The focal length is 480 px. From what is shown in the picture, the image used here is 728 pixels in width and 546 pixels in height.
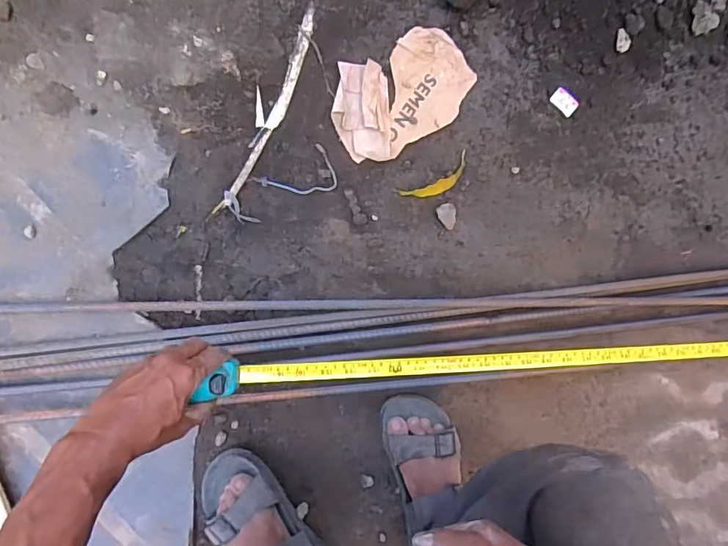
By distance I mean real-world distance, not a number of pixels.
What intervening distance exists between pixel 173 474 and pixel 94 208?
1.304 feet

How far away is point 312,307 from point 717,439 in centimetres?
72.4

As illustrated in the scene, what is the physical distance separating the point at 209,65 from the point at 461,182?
0.404 metres

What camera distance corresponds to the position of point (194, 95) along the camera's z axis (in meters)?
0.661

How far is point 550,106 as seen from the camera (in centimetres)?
77.5

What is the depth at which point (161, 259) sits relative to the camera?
70.6 centimetres

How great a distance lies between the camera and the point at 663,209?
809mm

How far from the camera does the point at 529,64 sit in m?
0.764

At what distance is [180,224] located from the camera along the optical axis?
0.705 metres

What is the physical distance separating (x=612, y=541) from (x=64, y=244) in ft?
2.349

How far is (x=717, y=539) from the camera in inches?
32.63

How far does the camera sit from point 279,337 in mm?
725

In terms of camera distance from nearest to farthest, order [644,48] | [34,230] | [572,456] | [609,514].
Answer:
[609,514], [572,456], [34,230], [644,48]

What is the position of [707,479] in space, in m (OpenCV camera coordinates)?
(0.586, 0.353, 0.825)

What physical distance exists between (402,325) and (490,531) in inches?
17.53

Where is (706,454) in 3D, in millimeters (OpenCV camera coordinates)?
(585, 310, 825)

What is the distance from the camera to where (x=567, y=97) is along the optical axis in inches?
30.47

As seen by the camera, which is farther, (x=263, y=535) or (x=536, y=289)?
(x=536, y=289)

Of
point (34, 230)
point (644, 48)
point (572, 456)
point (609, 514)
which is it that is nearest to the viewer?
point (609, 514)

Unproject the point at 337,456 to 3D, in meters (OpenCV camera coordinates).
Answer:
(-0.041, 0.290, 0.763)

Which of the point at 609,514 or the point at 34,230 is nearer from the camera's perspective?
the point at 609,514

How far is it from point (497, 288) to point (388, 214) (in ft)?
0.702

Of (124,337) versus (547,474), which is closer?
(547,474)
